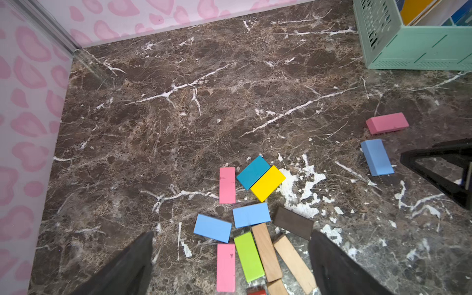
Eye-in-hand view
How far in front of the tool tip does the pink block near (392, 122) sit along the tool axis, ignoring sideways offset (centimeters)? Roughly is fine. Digits only.
Answer: 24
Exercise: find the lateral displacement from the fingertips to the light blue block near (249, 215). (in centimeters) Roughly is fine. Digits only. Count left as positive.
Answer: -3
Is the pink block near (392, 122) located on the left relative to the gripper in this image? Return a boolean.
Answer: False
In the direction the fingers point, how far is the light blue block near (249, 215) ahead of the jaws (centimeters)? Roughly is fine. Digits only.
Answer: 14
